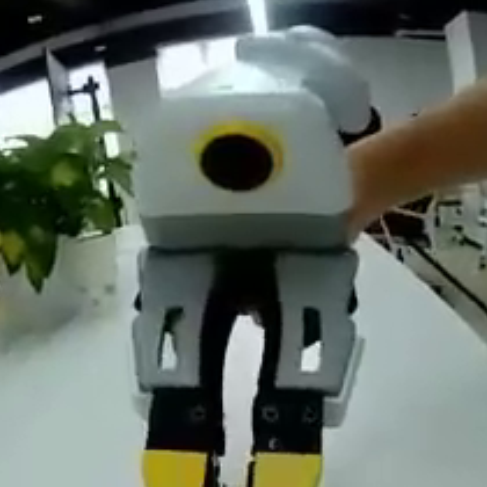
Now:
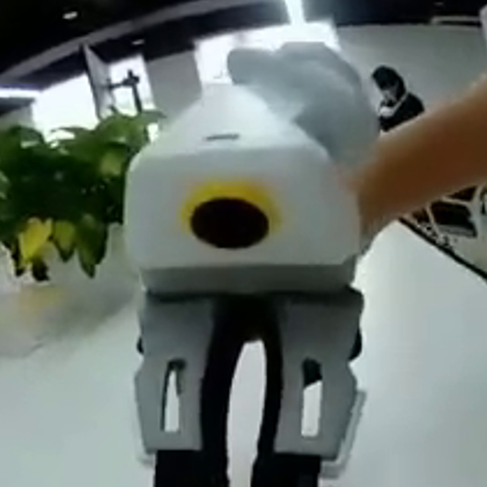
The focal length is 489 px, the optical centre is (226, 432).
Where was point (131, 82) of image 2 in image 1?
[90, 89]
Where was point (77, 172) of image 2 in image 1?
[28, 182]
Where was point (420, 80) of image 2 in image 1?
[385, 91]
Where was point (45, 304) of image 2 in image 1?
out of view
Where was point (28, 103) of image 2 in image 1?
out of view
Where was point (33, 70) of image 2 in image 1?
out of view
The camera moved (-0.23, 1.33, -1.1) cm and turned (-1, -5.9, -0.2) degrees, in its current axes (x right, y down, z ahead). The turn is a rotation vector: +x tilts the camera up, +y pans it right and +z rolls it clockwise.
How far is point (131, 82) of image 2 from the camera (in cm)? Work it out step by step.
Match in image 1: (90, 89)
Lens distortion: too large to triangulate
Depth by eye ≈ 181.8 cm
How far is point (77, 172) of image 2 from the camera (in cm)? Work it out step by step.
Match in image 1: (28, 182)
Lens distortion: too large to triangulate
Depth by eye ≈ 58.1 cm
